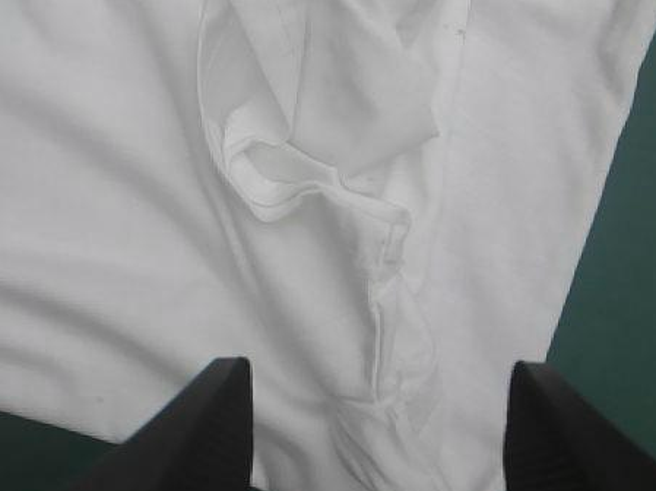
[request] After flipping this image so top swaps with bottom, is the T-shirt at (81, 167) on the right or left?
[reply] Left.
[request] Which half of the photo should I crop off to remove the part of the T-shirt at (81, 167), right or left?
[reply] Left.
